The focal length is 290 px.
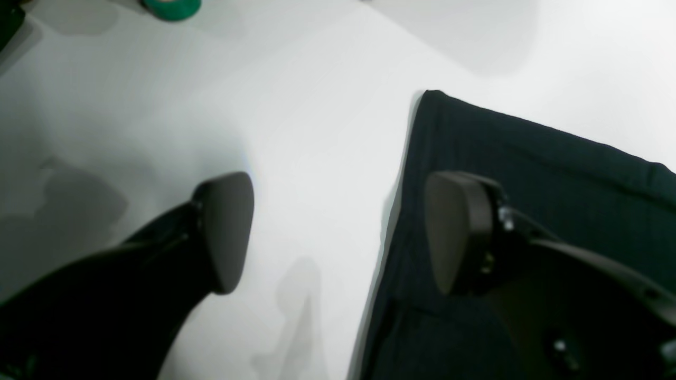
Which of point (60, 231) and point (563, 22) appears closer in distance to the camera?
point (60, 231)

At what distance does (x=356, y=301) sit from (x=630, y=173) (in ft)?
0.919

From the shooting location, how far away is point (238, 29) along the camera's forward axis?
0.292m

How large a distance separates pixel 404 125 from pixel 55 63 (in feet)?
1.123

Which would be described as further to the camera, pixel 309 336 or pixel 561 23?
pixel 561 23

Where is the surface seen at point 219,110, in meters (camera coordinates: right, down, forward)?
(-0.114, -0.077, 0.264)

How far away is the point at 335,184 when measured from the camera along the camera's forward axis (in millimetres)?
246

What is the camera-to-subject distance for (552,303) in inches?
2.37

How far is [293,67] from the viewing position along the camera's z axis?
0.280 meters

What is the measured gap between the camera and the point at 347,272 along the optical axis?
0.739 ft

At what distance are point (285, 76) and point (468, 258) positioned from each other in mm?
256

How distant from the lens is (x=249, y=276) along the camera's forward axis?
222 mm

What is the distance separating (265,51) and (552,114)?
28.8 cm

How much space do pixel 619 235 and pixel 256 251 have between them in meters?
0.309

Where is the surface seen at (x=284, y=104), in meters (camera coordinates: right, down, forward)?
(-0.055, -0.083, 0.268)

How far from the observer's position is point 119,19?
0.293 metres

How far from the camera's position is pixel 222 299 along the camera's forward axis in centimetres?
21.6

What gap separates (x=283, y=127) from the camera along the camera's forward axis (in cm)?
26.1

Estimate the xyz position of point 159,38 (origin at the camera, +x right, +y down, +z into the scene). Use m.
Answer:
(-0.186, -0.156, 0.287)

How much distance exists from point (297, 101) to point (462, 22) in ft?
0.654
